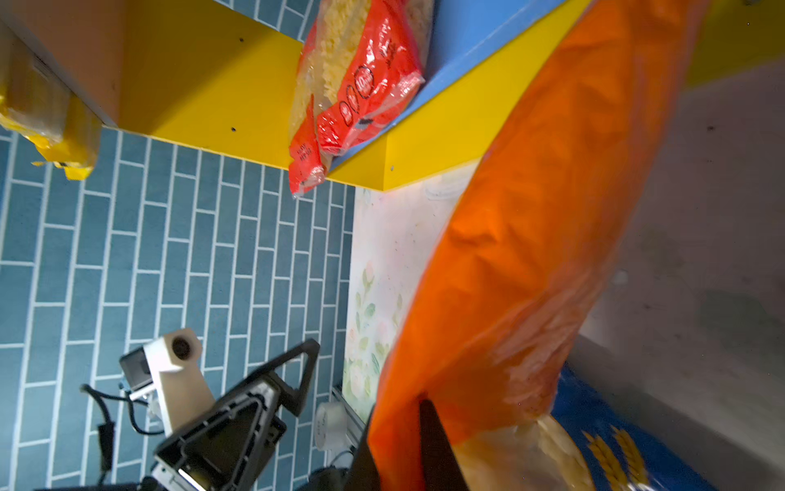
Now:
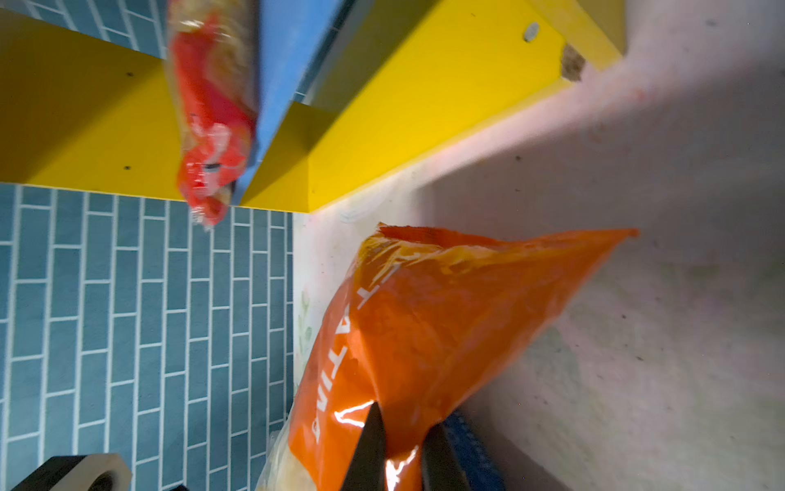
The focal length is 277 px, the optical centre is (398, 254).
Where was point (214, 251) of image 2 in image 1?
[280, 222]
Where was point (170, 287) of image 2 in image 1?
[239, 252]
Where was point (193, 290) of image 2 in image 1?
[259, 258]
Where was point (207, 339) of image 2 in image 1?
[268, 307]
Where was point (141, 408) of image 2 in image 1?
[208, 364]
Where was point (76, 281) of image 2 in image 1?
[161, 237]
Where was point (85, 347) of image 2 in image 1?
[164, 302]
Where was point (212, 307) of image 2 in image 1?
[275, 276]
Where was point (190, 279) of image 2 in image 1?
[257, 247]
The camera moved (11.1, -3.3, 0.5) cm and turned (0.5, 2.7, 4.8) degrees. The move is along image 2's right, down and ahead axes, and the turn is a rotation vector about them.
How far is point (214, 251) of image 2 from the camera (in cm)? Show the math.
Same point in image 1: (280, 222)
Lens distortion: small
Without the rotation = (280, 222) rotated by (-0.5, -2.7, -4.8) degrees = (262, 235)
Parallax in x = 262 - 214 = 48 px
Pixels from centre = 262 - 398 = -136 px
Depth = (focal length × move right - pixels from centre × move ahead) / parallax = (277 × 11.1 - (-136) × 0.5) / 48 = (3074.7 - (-68)) / 48 = 3142.7 / 48 = 65.5 cm
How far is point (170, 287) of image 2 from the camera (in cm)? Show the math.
Same point in image 1: (239, 252)
Lens distortion: small
Without the rotation = (239, 252) rotated by (-0.5, -2.7, -4.8) degrees = (222, 269)
Parallax in x = 222 - 170 = 52 px
Pixels from centre = 222 - 398 = -176 px
Depth = (focal length × move right - pixels from centre × move ahead) / parallax = (277 × 11.1 - (-176) × 0.5) / 52 = (3074.7 - (-88)) / 52 = 3162.7 / 52 = 60.8 cm
